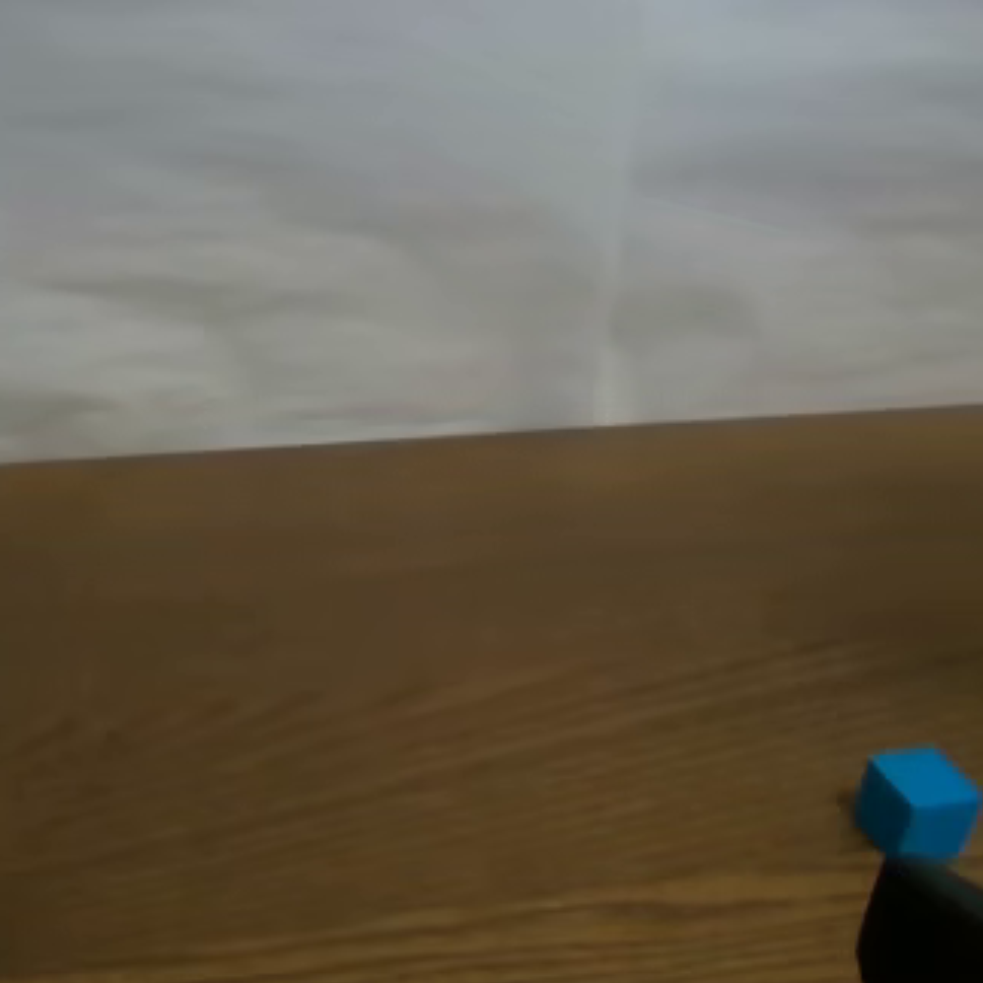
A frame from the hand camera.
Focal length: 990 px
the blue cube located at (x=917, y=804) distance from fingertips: 29.4 cm
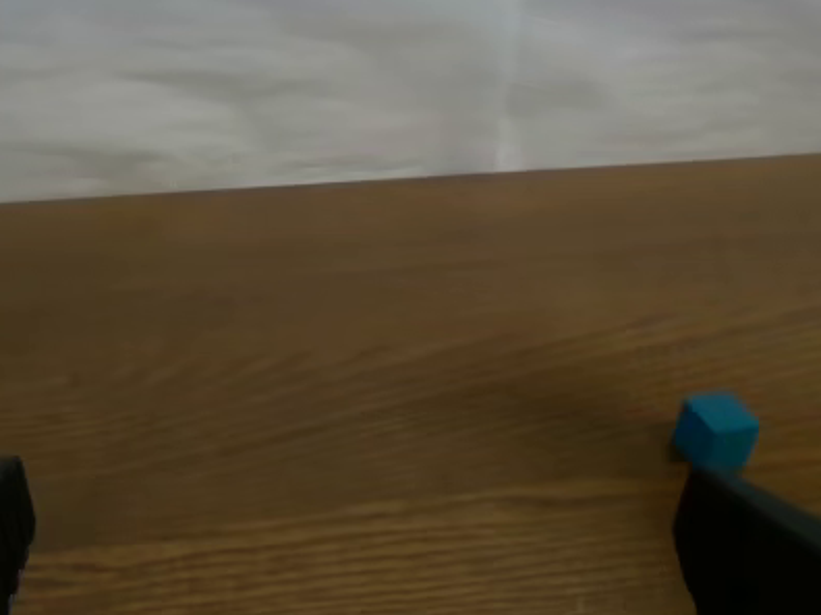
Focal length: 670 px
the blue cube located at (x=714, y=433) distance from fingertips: 29.3 cm
